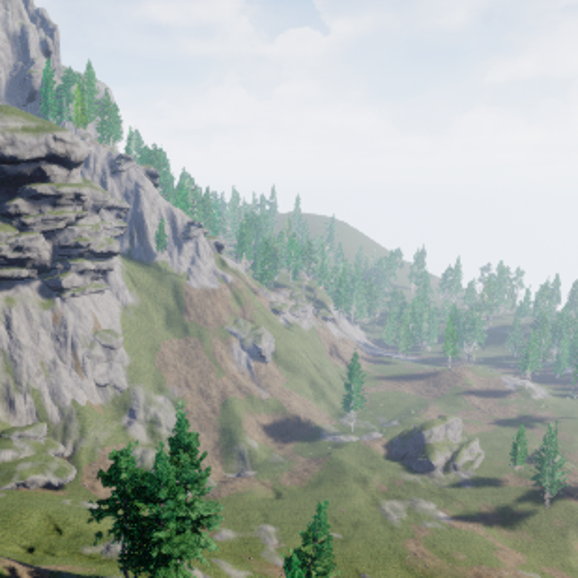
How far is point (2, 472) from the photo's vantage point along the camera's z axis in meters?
62.9

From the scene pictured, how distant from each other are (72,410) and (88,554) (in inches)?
1107

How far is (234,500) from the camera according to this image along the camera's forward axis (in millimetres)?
70425

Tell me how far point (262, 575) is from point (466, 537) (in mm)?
25924

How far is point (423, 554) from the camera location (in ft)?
207

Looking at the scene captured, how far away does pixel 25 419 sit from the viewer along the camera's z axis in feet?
237

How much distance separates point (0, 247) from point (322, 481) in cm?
5194

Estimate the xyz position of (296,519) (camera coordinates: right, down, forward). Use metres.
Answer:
(0.47, 26.54, 67.80)

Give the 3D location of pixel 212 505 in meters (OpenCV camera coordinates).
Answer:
(-5.94, 16.39, 43.61)

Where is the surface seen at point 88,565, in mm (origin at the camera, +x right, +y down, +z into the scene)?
(-16916, 23355, 47183)

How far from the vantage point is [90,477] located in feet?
227

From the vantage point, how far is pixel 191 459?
42.8 meters

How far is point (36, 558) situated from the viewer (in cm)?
4751

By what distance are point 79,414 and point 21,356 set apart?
10.9 metres

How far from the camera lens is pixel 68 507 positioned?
195 ft

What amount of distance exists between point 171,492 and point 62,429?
128 ft
